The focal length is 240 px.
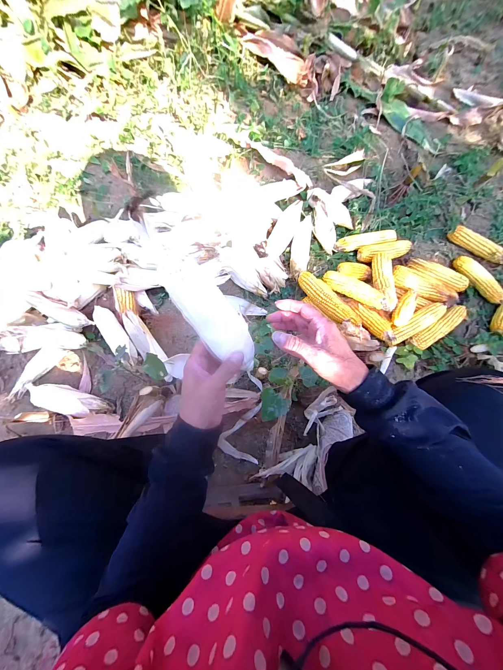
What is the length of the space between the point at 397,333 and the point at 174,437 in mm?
659

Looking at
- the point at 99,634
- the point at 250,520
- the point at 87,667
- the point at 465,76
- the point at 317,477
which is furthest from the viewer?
the point at 465,76

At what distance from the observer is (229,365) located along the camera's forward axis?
0.309 m

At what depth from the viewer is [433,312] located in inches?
26.58

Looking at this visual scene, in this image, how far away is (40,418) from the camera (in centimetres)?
60.0

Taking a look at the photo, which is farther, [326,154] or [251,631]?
[326,154]

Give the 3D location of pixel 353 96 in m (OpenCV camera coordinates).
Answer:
(0.438, -1.025, 1.044)

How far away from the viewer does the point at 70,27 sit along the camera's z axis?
0.954m

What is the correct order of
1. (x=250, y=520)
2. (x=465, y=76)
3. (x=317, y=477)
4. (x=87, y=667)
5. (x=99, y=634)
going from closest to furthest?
1. (x=87, y=667)
2. (x=99, y=634)
3. (x=250, y=520)
4. (x=317, y=477)
5. (x=465, y=76)

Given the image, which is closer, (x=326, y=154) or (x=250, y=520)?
(x=250, y=520)

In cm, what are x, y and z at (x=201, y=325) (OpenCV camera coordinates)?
(-6.2, -1.1, 30.1)

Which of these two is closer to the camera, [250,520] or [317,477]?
[250,520]

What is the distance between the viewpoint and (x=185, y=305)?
290 mm

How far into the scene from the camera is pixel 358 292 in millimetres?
698

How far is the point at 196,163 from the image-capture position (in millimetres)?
935

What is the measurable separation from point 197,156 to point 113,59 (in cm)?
60.0

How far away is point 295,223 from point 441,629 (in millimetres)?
871

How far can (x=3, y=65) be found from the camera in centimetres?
105.7

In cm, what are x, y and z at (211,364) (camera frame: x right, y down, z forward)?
(-5.8, 4.1, 34.7)

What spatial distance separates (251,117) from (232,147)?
207 mm

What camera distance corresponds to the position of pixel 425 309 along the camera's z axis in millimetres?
692

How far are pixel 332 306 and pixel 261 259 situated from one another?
10.08 inches

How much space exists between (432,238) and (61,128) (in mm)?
1493
